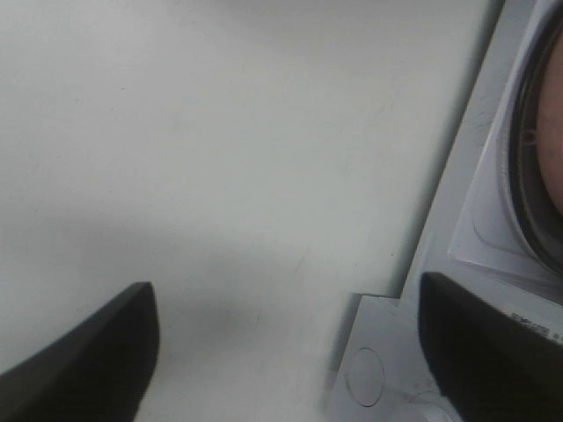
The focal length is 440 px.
### Of the spot at pixel (296, 243) and the spot at pixel (51, 16), which lies nearer to the camera?
The spot at pixel (51, 16)

### Tell me the distance from the viewpoint to the spot at pixel (339, 393).
303 millimeters

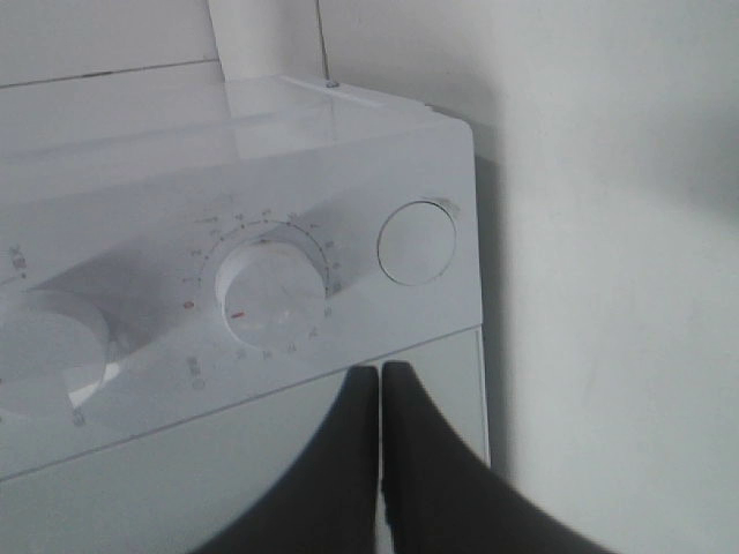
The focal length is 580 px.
### Of the spot at pixel (247, 75) and the spot at pixel (364, 361), which lies nearer to the camera?
The spot at pixel (364, 361)

### Tell me the distance from the viewpoint to the spot at pixel (280, 126).
250 millimeters

